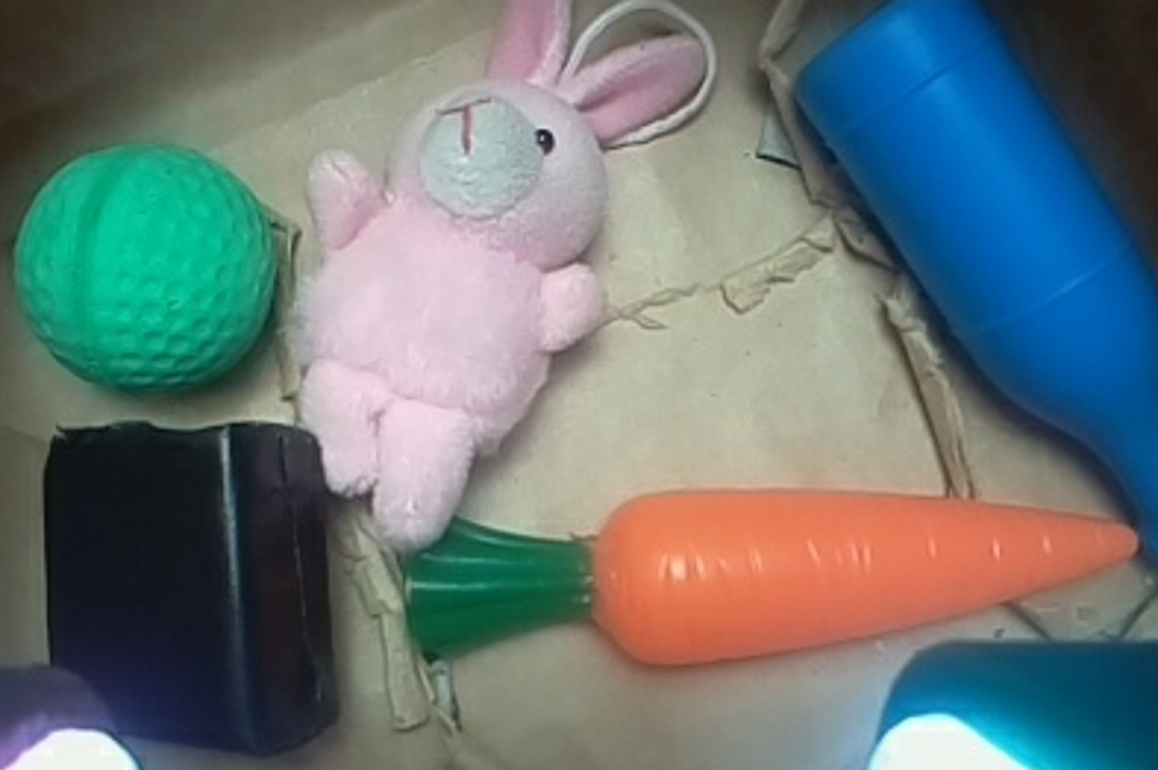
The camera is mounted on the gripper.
Going left to right through the image, is the green ball the first of the green ball and the pink bunny you would count? Return JSON. Answer: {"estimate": "yes"}
If an outpainting tool extended the scene outward past the pink bunny, away from the green ball, which border would grow, left or right? Return JSON. Answer: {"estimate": "right"}
